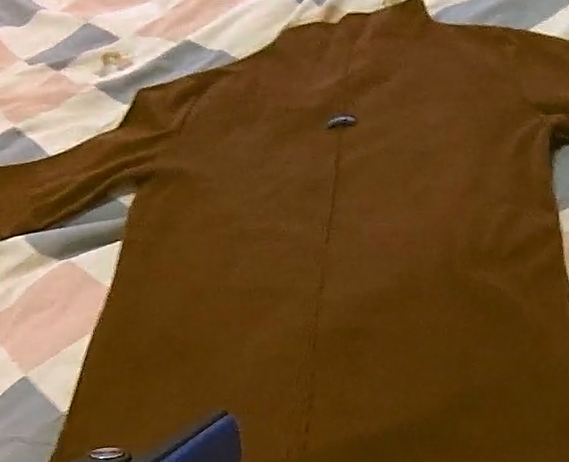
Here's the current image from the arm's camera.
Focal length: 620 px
> How much further away from here is pixel <150, 254> than pixel <355, 402>?
by 156 millimeters
> I need to know: is pixel <156, 81> over 400 millimeters from the camera?
yes
> Is the camera more than 1000 millimeters away from pixel <517, 316>?
no
> How far off is pixel <48, 22> from whoever took this picture?
Estimated at 1023 millimeters.
> Is pixel <187, 7> further away from the camera than pixel <504, 435>?
yes
